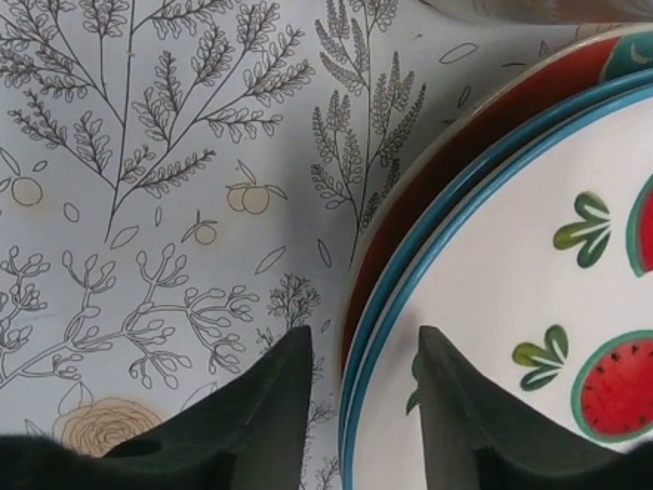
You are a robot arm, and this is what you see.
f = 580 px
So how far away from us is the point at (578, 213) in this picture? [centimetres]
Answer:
roughly 15.2 cm
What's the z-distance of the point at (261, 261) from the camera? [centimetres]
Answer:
roughly 20.1 cm
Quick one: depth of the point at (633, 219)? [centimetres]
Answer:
roughly 15.6 cm
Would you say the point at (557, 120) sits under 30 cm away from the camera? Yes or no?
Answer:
yes
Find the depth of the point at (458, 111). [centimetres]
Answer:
roughly 19.0 cm
